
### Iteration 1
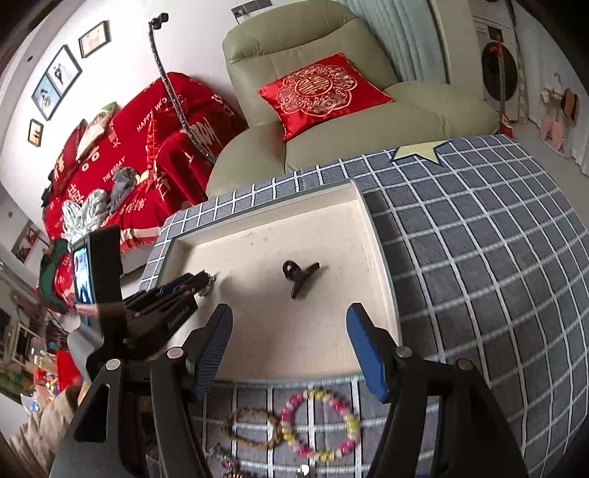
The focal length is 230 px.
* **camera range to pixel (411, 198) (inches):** 9.8
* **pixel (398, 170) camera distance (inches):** 11.2

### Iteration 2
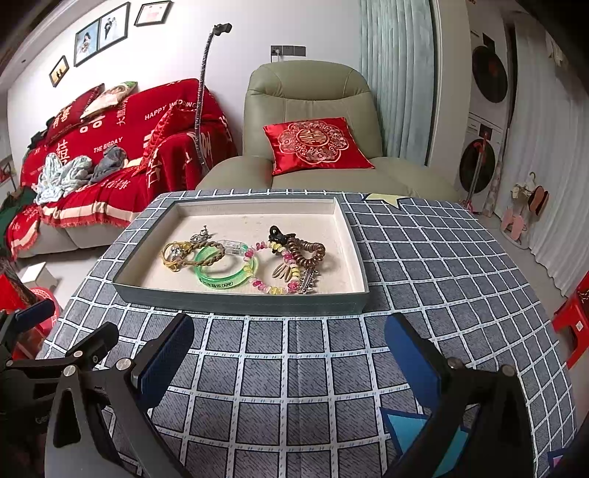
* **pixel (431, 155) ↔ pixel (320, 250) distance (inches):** 45.2
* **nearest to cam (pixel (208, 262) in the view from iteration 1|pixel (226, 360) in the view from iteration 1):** pixel (226, 360) in the view from iteration 1
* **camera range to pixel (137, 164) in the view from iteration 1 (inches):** 47.9
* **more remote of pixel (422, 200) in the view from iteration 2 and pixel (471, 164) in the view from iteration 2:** pixel (471, 164) in the view from iteration 2
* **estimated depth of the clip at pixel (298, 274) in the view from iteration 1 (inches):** 8.9
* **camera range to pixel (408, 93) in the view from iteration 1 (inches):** 23.1
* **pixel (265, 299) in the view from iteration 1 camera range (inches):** 9.5
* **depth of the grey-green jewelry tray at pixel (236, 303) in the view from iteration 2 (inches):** 8.4
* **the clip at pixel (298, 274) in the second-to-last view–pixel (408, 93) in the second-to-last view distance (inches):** 32.2
